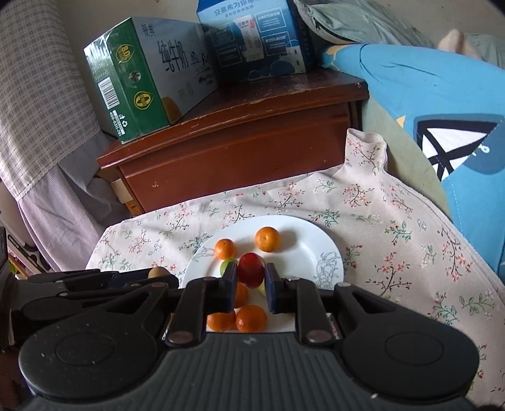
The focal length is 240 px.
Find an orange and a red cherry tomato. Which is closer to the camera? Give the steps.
Orange: pixel (251, 317), depth ≈ 21.9 cm
Red cherry tomato: pixel (249, 270), depth ≈ 13.5 cm
Comparison: 13.5 < 21.9
Answer: red cherry tomato
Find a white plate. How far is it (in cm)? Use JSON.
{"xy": [307, 254], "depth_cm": 29.1}
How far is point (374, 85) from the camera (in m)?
0.257
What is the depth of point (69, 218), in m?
0.523
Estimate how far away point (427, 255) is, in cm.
21.3
